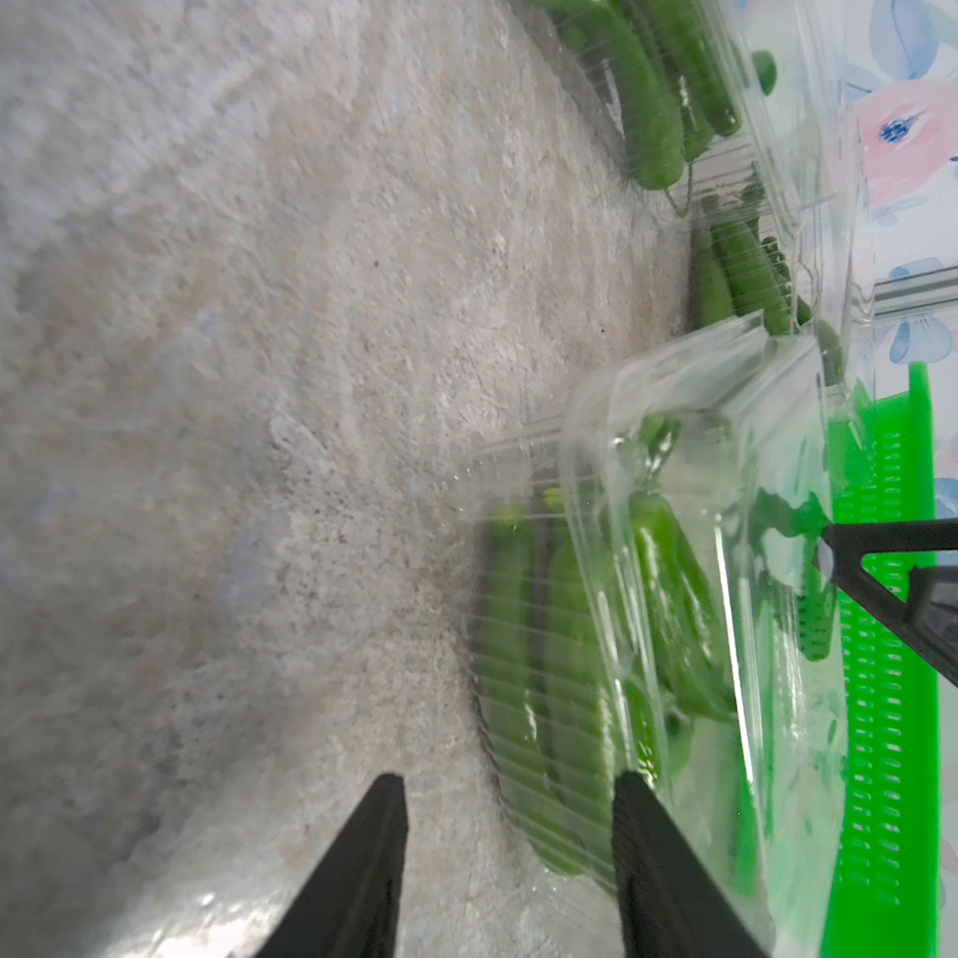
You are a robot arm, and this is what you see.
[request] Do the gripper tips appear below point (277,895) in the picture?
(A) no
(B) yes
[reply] A
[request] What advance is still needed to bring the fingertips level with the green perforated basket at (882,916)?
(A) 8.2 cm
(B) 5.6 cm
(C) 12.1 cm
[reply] A
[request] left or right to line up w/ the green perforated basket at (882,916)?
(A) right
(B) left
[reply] A
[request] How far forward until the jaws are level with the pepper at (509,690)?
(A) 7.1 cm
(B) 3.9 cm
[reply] B
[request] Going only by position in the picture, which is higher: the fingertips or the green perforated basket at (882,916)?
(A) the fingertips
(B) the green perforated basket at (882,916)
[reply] A
